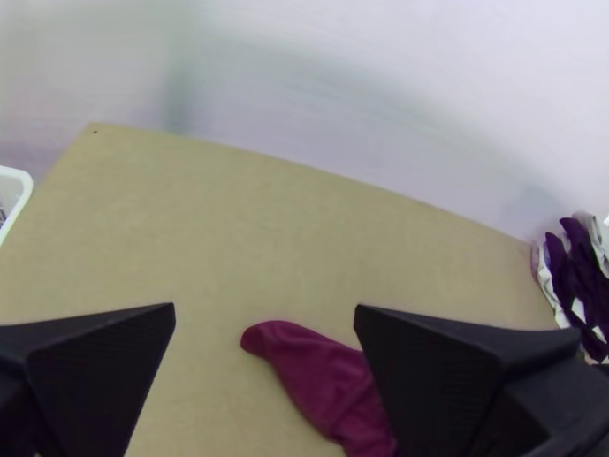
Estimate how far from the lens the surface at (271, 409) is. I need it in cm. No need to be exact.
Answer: Around 24 centimetres.
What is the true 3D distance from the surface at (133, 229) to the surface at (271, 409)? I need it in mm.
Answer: Around 243 millimetres.
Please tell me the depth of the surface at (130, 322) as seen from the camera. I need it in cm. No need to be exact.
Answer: Around 7 centimetres.
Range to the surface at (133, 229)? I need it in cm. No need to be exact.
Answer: Around 31 centimetres.
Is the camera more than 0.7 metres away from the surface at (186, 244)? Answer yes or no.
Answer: No.
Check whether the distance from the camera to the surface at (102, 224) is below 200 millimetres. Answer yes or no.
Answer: No.
